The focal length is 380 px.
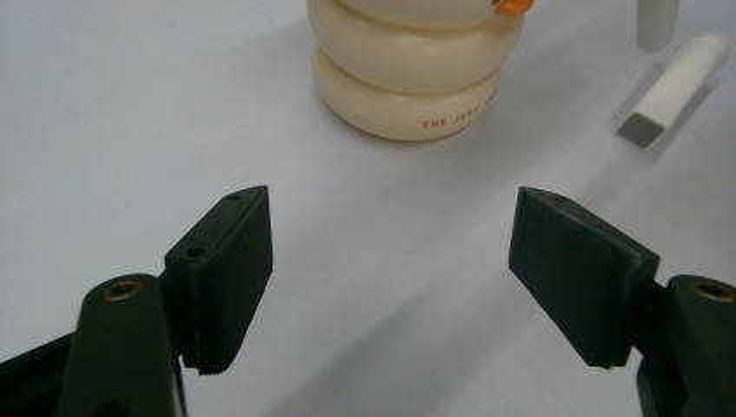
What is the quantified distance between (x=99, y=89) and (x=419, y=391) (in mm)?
232

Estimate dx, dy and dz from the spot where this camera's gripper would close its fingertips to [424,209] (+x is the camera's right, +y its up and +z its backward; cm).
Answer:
(1.7, 0.2, -7.1)

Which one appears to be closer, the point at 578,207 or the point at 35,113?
the point at 578,207

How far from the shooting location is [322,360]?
0.476 feet

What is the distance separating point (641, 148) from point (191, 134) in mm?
247

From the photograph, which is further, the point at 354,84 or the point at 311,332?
the point at 354,84

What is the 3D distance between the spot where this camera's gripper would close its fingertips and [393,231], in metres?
0.065

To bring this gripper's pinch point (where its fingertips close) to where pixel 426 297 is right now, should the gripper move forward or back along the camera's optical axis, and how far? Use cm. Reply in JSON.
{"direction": "forward", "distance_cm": 4.9}

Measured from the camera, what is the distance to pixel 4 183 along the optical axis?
0.586 ft

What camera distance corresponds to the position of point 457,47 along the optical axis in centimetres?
15.0

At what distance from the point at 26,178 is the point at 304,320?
15.4cm

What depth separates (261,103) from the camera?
0.213m

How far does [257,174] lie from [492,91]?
0.126 meters

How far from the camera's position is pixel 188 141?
19.7 cm

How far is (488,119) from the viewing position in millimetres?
216

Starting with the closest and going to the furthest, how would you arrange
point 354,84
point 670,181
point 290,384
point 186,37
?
point 290,384 → point 354,84 → point 670,181 → point 186,37

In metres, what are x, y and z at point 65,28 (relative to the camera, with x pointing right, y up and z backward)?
(-0.193, 0.115, -0.239)

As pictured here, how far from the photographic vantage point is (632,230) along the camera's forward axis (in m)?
0.182

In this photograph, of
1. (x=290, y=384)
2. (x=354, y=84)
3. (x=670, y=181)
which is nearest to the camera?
(x=290, y=384)

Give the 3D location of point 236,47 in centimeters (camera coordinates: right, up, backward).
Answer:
(-8.3, 10.2, -23.7)

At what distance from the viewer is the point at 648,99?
20.1 centimetres

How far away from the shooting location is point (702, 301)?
6.3 cm

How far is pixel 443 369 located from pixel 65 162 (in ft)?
0.669

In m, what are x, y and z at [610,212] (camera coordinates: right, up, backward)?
(0.121, -0.002, -0.187)

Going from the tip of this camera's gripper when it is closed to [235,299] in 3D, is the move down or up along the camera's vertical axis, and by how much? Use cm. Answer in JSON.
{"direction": "down", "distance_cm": 1.7}

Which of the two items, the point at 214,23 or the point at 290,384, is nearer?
the point at 290,384

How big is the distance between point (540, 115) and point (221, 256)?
0.674 feet
